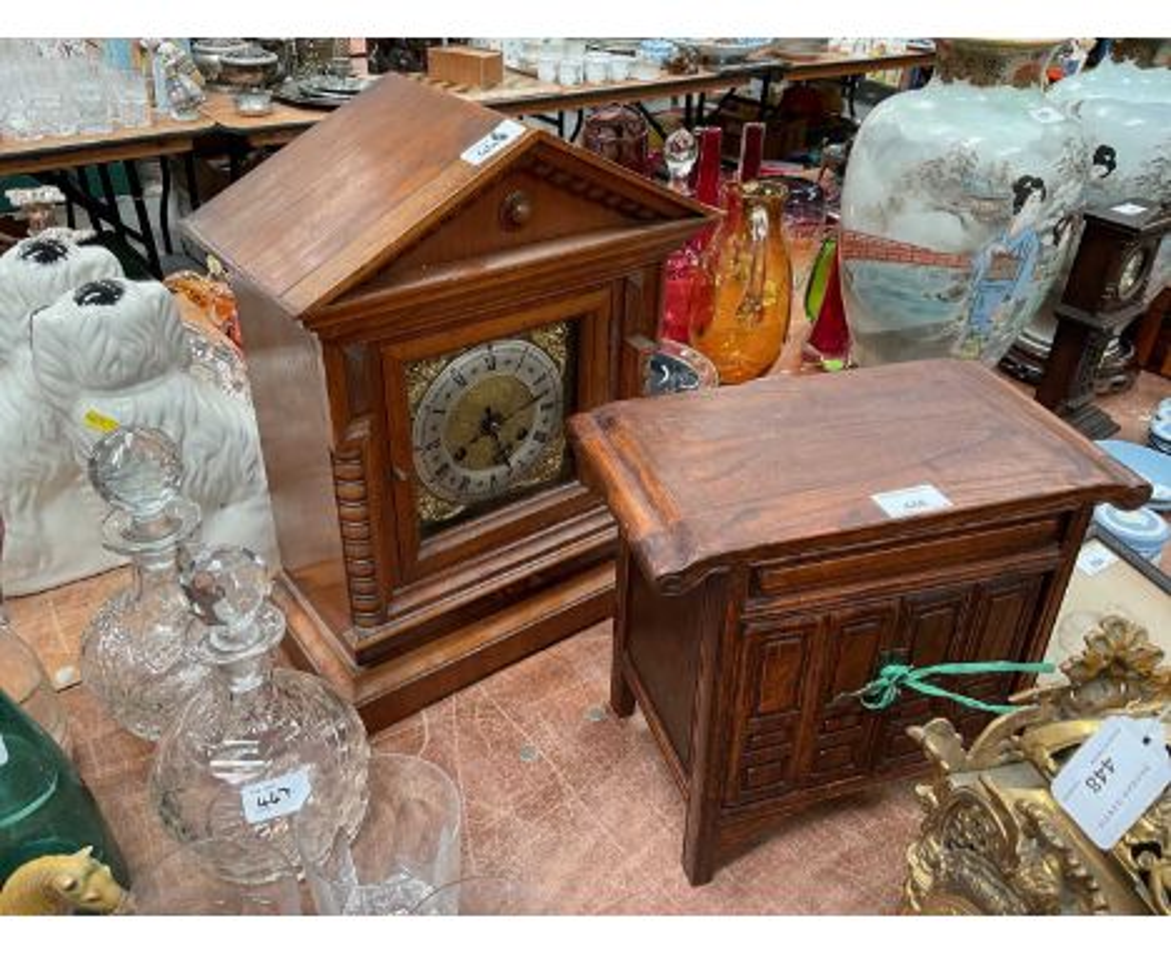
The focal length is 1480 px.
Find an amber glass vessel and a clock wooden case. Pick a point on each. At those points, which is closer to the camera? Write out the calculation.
Amber glass vessel: pixel (744, 289), depth ≈ 139.5 cm
Clock wooden case: pixel (436, 381), depth ≈ 103.4 cm
Comparison: 103.4 < 139.5
Closer: clock wooden case
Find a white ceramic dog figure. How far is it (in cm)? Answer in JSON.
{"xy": [153, 391], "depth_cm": 113.8}
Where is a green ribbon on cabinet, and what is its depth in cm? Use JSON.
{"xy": [924, 686], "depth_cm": 93.7}
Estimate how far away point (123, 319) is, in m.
1.09
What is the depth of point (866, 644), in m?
0.93
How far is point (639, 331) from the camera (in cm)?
112.8
